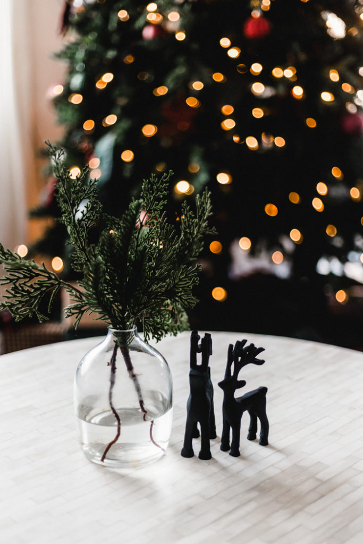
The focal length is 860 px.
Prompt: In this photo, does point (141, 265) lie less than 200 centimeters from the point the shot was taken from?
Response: Yes.

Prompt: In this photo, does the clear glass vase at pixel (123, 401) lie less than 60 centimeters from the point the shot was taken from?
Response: No.

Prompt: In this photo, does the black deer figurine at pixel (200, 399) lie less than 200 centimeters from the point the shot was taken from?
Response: Yes.

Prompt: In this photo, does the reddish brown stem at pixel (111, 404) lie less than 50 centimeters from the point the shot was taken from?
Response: No.

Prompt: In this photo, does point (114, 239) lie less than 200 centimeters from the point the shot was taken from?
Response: Yes.

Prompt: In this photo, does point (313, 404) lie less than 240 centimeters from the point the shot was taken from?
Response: Yes.

